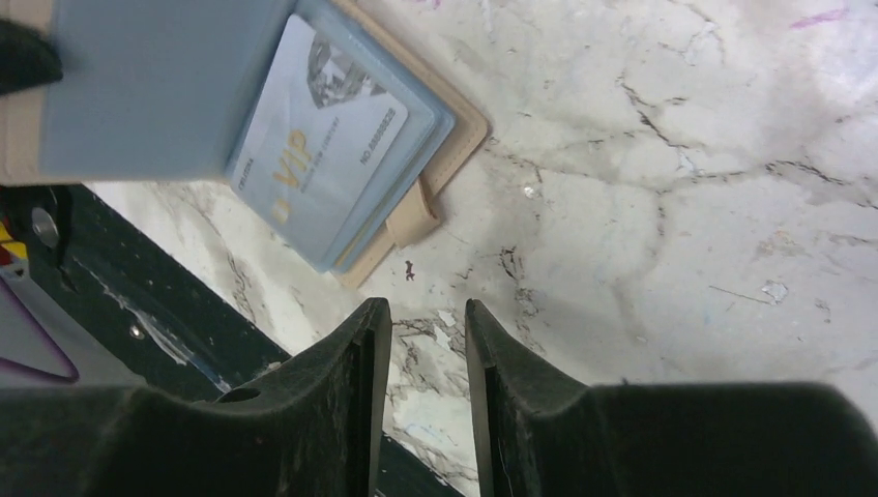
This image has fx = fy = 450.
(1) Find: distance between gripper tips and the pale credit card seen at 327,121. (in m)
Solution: 0.079 m
